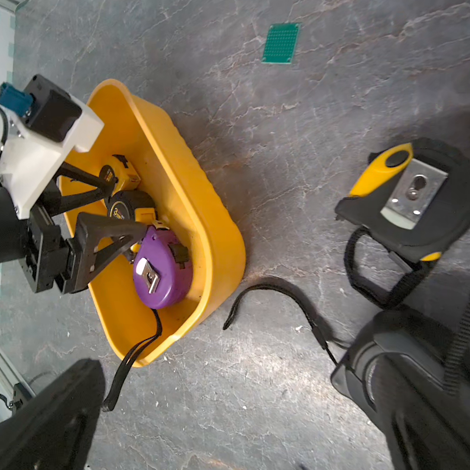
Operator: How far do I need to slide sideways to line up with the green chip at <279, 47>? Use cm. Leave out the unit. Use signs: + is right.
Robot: 3.4
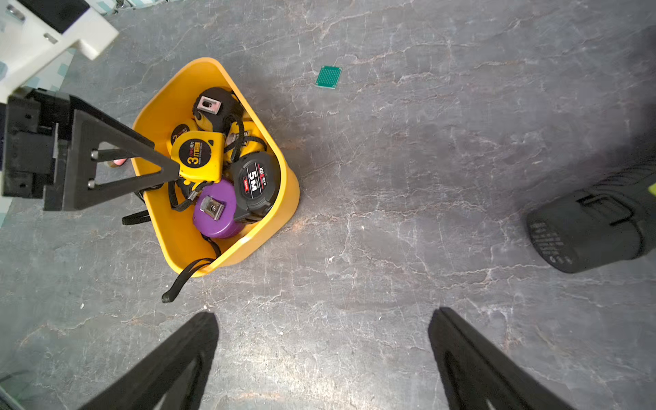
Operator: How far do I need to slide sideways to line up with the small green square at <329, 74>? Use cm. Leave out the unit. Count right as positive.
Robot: 0.5
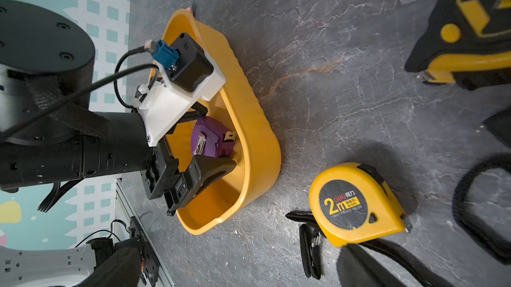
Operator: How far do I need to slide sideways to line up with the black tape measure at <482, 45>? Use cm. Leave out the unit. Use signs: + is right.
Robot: 11.1
